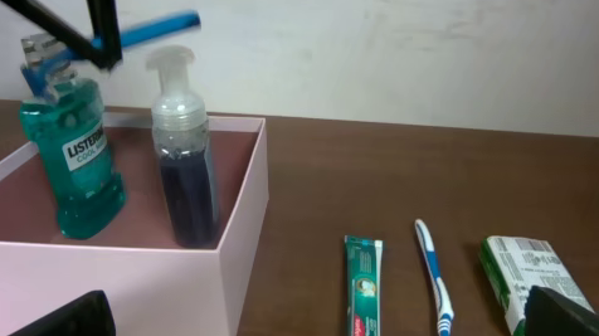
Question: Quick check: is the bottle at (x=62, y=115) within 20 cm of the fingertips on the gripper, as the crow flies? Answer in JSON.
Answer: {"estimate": false}

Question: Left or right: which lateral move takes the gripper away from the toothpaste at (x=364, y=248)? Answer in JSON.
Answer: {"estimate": "left"}

